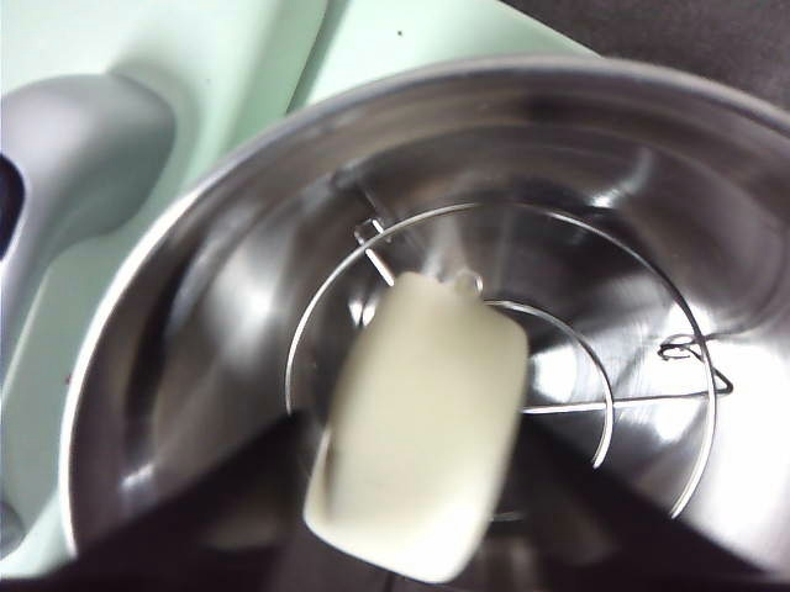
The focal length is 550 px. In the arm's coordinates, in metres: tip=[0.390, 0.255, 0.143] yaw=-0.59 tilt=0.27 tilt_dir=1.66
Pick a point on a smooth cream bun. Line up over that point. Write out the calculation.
Smooth cream bun: pixel (420, 407)
Spot straight below the gripper: (409, 427)
Gap right in the picture ≈ 0.005 m
Gap up in the picture ≈ 0.013 m
Picture right, in the arm's axes = (cos(yaw), sin(yaw)) = (cos(-0.59), sin(-0.59)) = (0.831, -0.556)
Picture up, in the arm's axes = (-sin(yaw), cos(yaw)) = (0.556, 0.831)
Move = gap right · picture right + gap up · picture up = 0.005 · (0.831, -0.556) + 0.013 · (0.556, 0.831) = (0.011, 0.008) m
Goal = tip + move = (0.390, 0.255) + (0.011, 0.008) = (0.401, 0.263) m
Length of the move = √(0.011² + 0.008²) = 0.014 m
Lined up before moving (within 0.02 m)? 0.014 < 0.02, so yes
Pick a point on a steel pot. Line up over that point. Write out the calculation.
Steel pot: pixel (185, 271)
Spot straight below the gripper: (409, 427)
Gap right in the picture ≈ -0.038 m
Gap up in the picture ≈ 0.036 m
Picture right, in the arm's axes = (cos(yaw), sin(yaw)) = (cos(-0.59), sin(-0.59)) = (0.831, -0.556)
Picture up, in the arm's axes = (-sin(yaw), cos(yaw)) = (0.556, 0.831)
Move = gap right · picture right + gap up · picture up = -0.038 · (0.831, -0.556) + 0.036 · (0.556, 0.831) = (-0.012, 0.051) m
Goal = tip + move = (0.390, 0.255) + (-0.012, 0.051) = (0.378, 0.306) m
Length of the move = √((-0.012)² + 0.051²) = 0.052 m
Lined up before moving (within 0.02 m)? 0.052 ≥ 0.02, so no
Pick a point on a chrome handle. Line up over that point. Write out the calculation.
Chrome handle: pixel (74, 160)
Spot straight below the gripper: (409, 427)
Gap right in the picture ≈ -0.064 m
Gap up in the picture ≈ 0.056 m
Picture right, in the arm's axes = (cos(yaw), sin(yaw)) = (cos(-0.59), sin(-0.59)) = (0.831, -0.556)
Picture up, in the arm's axes = (-sin(yaw), cos(yaw)) = (0.556, 0.831)
Move = gap right · picture right + gap up · picture up = -0.064 · (0.831, -0.556) + 0.056 · (0.556, 0.831) = (-0.022, 0.082) m
Goal = tip + move = (0.390, 0.255) + (-0.022, 0.082) = (0.368, 0.337) m
Length of the move = √((-0.022)² + 0.082²) = 0.085 m
Lined up before moving (within 0.02 m)? 0.085 ≥ 0.02, so no
